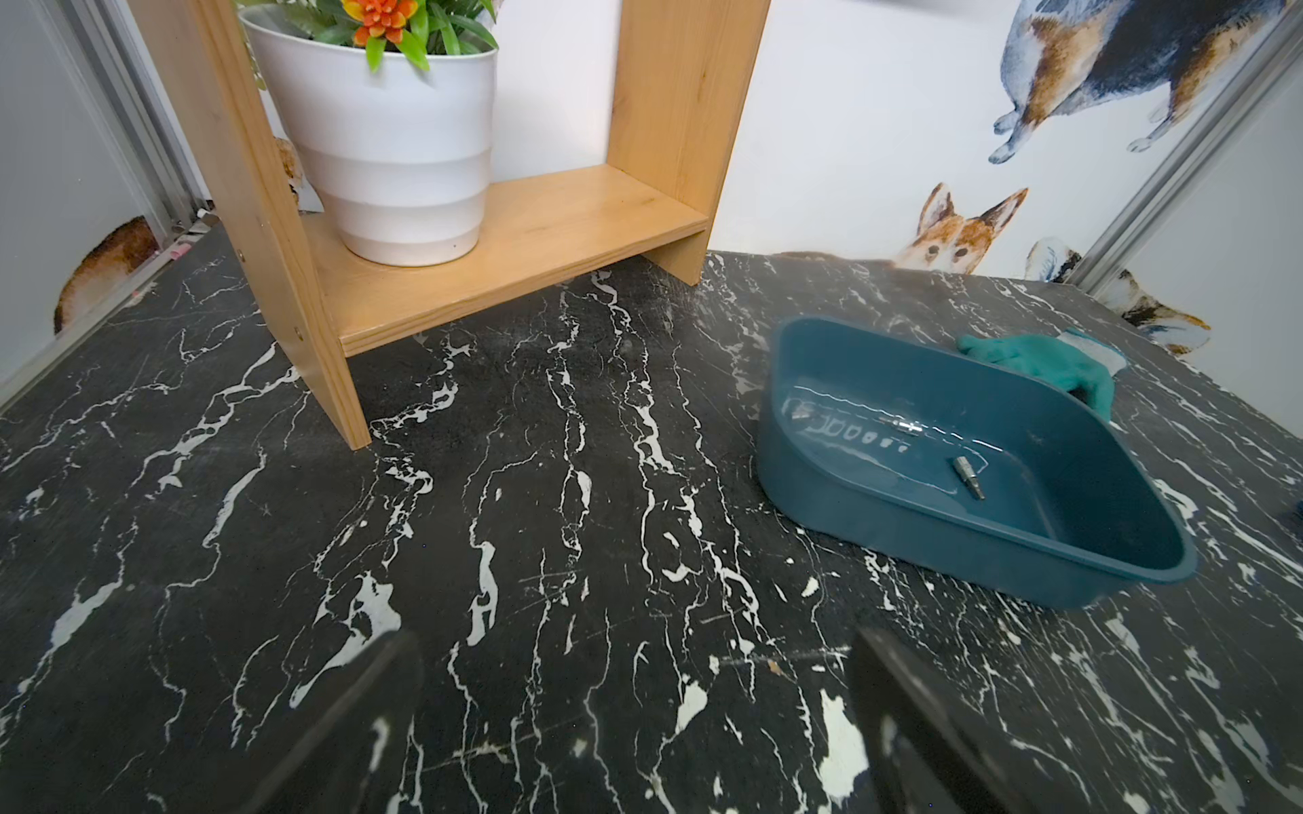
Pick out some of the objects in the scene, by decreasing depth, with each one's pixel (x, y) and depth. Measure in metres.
1. green cloth: [1050, 360], 0.474 m
2. wooden shelf: [541, 231], 0.378 m
3. teal plastic basin: [952, 464], 0.361 m
4. white flower pot: [397, 157], 0.246 m

